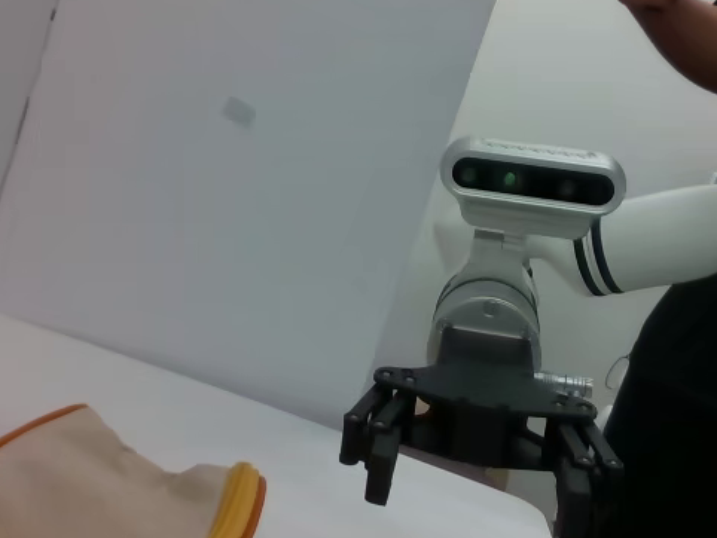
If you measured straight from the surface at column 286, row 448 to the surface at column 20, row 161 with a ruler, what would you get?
Close to 38.9 cm.

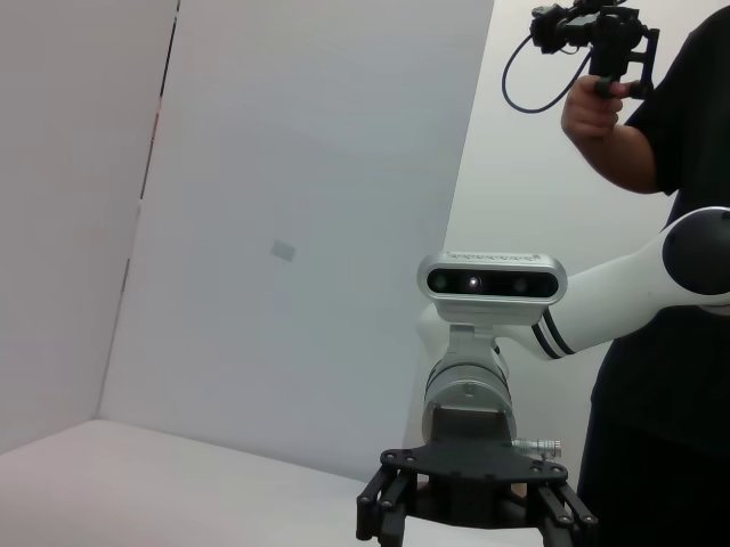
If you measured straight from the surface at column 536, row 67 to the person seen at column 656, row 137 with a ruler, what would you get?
Close to 84.3 cm.

